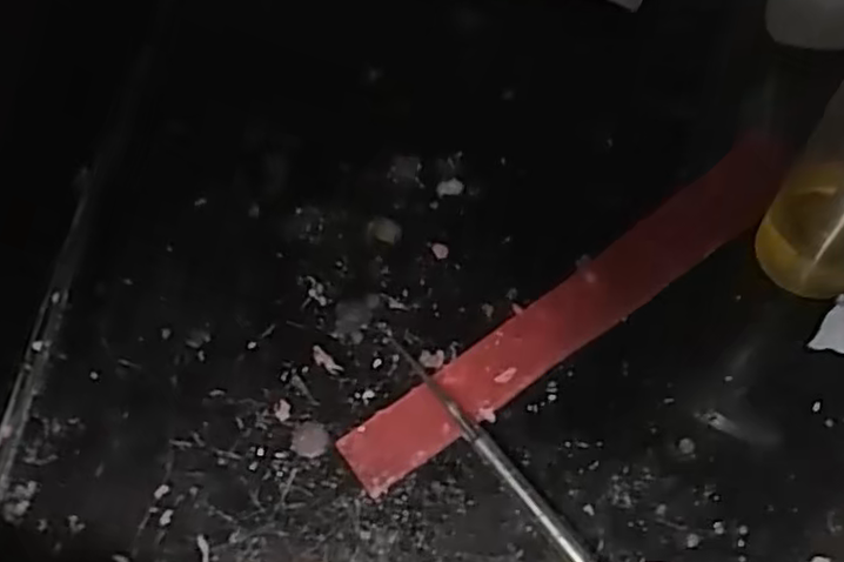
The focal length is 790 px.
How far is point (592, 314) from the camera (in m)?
0.20
